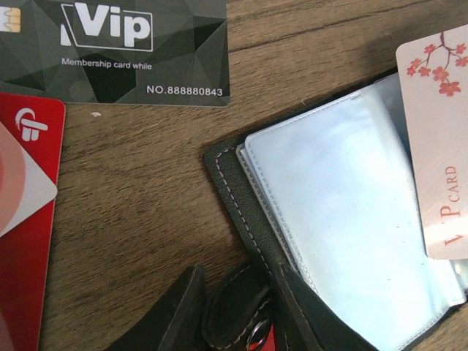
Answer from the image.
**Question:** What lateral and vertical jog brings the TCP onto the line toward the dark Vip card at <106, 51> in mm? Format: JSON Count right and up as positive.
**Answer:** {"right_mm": -46, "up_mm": 70}

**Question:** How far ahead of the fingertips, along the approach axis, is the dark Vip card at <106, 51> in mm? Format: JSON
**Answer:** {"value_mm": 36}

